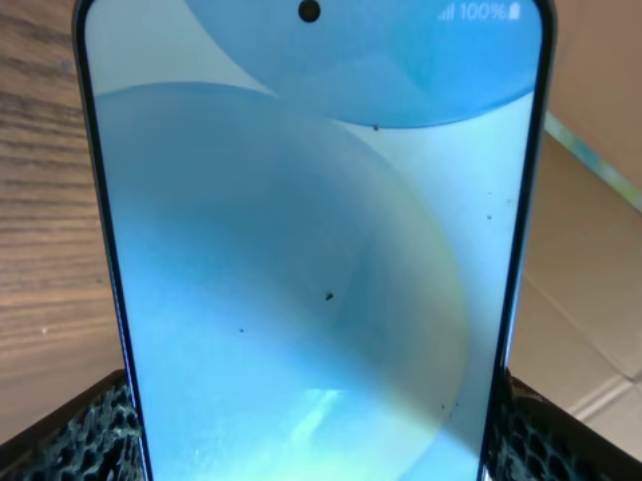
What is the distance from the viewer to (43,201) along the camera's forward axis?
152mm

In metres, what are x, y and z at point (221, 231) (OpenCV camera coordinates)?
(-0.018, -0.002, 0.077)

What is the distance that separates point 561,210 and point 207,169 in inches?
32.75

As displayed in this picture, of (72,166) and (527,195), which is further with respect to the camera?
(72,166)

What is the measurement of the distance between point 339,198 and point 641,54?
497 millimetres

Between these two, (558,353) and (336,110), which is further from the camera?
(558,353)

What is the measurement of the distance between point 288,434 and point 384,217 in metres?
0.050

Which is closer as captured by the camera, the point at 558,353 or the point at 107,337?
the point at 107,337

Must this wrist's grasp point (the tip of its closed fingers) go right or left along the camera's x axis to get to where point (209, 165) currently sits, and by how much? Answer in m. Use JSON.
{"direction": "left", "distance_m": 0.018}

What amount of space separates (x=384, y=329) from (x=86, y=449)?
55mm

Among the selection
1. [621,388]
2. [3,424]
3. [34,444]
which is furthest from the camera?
[621,388]

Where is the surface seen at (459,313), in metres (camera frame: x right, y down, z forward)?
(0.025, 0.013, 0.079)

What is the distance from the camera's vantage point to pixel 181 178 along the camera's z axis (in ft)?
0.242

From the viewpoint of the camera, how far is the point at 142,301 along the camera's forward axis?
0.266 feet

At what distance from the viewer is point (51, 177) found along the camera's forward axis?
14.7 centimetres

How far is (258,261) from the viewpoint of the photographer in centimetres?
7.8

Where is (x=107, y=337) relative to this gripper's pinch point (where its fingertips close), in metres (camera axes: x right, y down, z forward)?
(-0.132, 0.027, 0.174)

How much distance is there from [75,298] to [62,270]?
0.028 meters

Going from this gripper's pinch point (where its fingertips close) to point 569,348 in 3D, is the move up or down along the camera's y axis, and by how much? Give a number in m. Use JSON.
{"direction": "down", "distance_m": 0.157}

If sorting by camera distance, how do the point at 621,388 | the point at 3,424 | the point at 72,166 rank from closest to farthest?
the point at 72,166 < the point at 3,424 < the point at 621,388

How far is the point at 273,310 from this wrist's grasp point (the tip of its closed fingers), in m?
0.026

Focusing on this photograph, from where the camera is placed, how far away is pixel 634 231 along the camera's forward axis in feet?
2.397

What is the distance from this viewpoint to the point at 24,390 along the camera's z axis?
9.79 inches

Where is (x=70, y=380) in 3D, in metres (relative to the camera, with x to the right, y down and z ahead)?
(-0.163, 0.091, 0.280)

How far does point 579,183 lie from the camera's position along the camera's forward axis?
0.762m

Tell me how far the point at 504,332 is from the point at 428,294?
0.016m

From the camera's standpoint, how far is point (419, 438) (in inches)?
3.44
